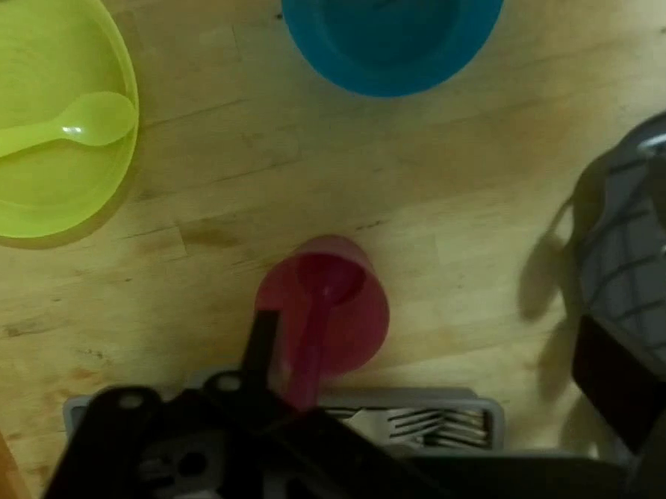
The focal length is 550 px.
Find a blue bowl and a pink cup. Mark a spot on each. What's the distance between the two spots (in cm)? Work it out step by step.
Blue bowl: pixel (393, 45), depth: about 33.9 cm
Pink cup: pixel (364, 327), depth: about 31.7 cm
Gap across the image: about 17.4 cm
Depth gap = 33.9 - 31.7 = 2.2 cm
Straight-line distance = sqrt(gap across the image^2 + depth gap^2) = sqrt(17.4^2 + 2.2^2) = 17.5 cm
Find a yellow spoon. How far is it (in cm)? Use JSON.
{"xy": [27, 136], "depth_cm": 36.9}
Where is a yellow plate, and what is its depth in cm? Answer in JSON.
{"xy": [16, 63], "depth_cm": 36.4}
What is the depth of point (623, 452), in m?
0.387
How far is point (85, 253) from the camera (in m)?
0.401
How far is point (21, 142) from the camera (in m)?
0.370
